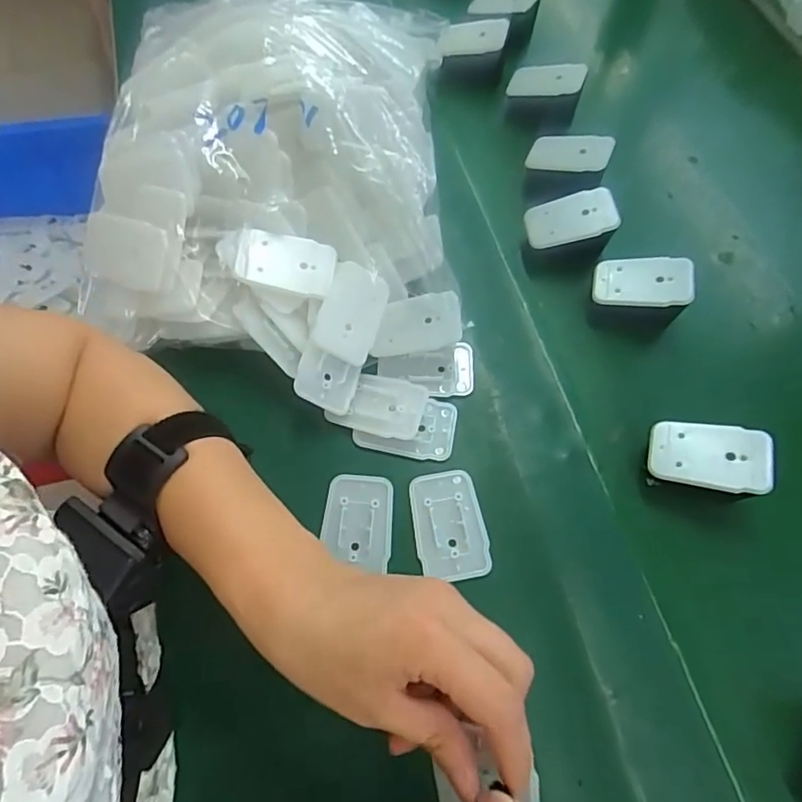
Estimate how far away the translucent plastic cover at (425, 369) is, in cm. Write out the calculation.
Edge pixels: (377, 374), (473, 366)
Actual size ≈ 7.0 cm
Size in the image = √((473 - 377)² + (374 - 366)²) = 96 px
Focal length ≈ 540 px
Depth = focal length × actual size / size in the image = 540 × 7.0 / 96 = 39.4 cm
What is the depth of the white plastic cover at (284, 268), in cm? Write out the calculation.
Edge pixels: (236, 251), (334, 275)
Actual size ≈ 7.0 cm
Size in the image = √((334 - 236)² + (275 - 251)²) = 101 px
Depth = focal length × actual size / size in the image = 540 × 7.0 / 101 = 37.4 cm
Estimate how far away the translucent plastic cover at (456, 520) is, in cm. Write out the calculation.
Edge pixels: (439, 473), (459, 581)
Actual size ≈ 7.1 cm
Size in the image = √((459 - 439)² + (581 - 473)²) = 110 px
Depth = focal length × actual size / size in the image = 540 × 7.1 / 110 = 34.9 cm
